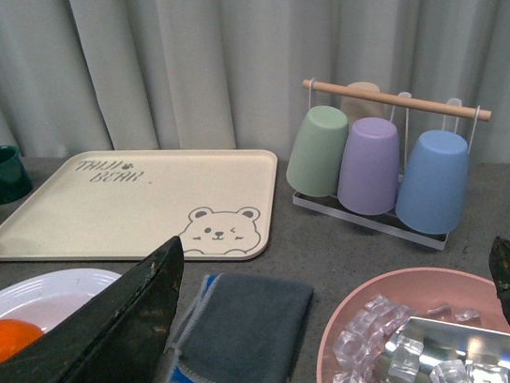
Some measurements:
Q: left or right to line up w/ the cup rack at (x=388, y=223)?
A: Right.
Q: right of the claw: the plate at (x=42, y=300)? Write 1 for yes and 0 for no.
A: 0
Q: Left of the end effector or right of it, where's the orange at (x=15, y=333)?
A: Left.
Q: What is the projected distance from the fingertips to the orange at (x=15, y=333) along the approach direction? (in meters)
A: 0.133 meters.
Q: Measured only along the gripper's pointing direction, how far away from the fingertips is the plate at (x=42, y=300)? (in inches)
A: 7.7 inches.
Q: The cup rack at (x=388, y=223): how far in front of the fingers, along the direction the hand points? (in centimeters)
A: 32.1 centimeters.
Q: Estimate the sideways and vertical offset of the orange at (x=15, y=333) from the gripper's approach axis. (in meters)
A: 0.262 meters left; 0.229 meters down.
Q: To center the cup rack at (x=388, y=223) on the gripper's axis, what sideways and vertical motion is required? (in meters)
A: 0.113 meters right; 0.256 meters down.
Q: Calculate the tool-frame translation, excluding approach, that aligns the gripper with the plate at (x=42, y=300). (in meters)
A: 0.286 meters left; 0.261 meters down.
